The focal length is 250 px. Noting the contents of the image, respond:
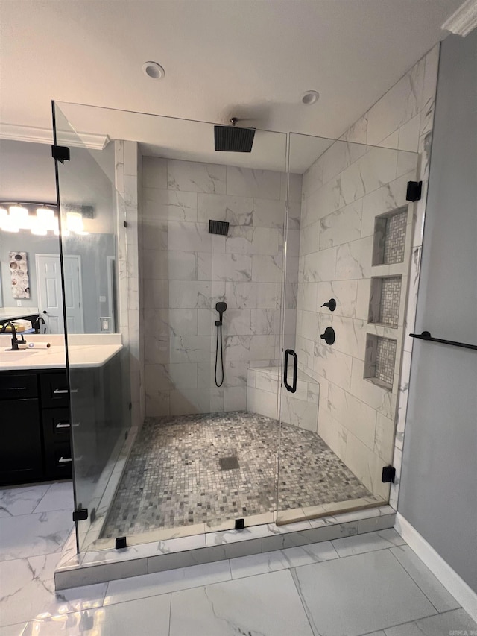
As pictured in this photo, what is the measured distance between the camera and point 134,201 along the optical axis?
7.25 ft

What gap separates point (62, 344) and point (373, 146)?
2798 millimetres

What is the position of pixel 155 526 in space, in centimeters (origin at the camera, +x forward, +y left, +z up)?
(140, 47, -117)

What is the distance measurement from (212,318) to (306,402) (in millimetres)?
1235

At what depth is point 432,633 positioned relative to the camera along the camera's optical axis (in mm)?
1026

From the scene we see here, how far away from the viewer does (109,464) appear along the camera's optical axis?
1832mm

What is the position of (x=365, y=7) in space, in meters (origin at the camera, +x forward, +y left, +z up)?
(1.07, -0.54, 1.33)

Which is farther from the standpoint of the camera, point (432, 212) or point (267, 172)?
point (267, 172)

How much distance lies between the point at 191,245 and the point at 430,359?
83.1 inches

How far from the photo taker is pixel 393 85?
4.90ft

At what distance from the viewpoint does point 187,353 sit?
2.60 m

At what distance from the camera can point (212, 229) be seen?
8.22ft

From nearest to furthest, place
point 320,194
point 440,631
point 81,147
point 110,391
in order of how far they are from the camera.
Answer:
point 440,631 → point 81,147 → point 110,391 → point 320,194

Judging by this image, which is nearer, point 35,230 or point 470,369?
point 470,369

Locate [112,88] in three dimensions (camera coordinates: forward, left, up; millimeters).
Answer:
(1565, 791, 1437)

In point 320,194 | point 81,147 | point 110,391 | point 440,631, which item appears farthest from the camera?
point 320,194

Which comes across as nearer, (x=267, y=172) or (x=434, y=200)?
(x=434, y=200)

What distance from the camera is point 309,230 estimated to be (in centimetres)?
240

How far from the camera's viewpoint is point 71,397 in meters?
1.26

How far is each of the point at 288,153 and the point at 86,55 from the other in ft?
4.69

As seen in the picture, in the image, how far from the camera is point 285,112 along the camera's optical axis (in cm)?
175

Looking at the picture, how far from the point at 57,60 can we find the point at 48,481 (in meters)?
2.67

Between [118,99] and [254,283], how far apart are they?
5.80ft
